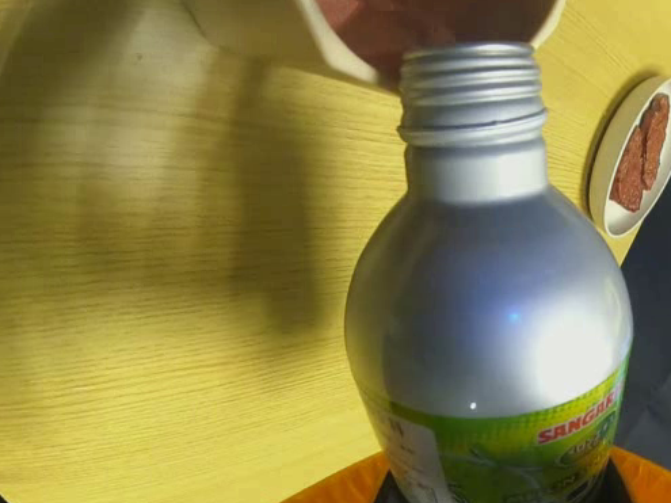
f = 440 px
Behind the green printed label located at (504, 477), at a greater camera distance, sits pixel (277, 313), by eight inches.
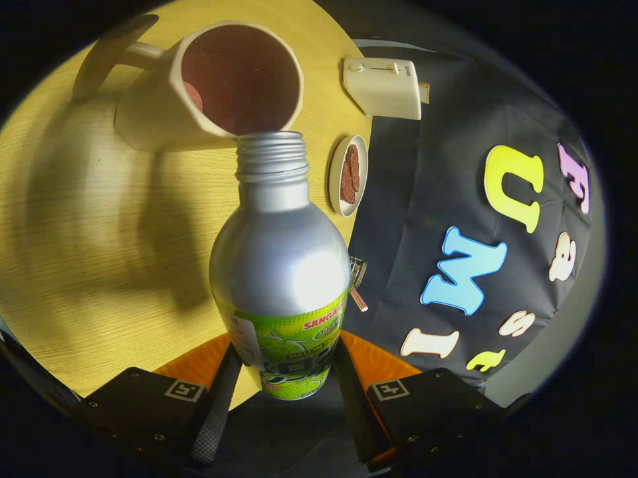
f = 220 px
Behind the bottle located at (280, 265), at a greater camera distance, sits pixel (354, 367), by one inch.
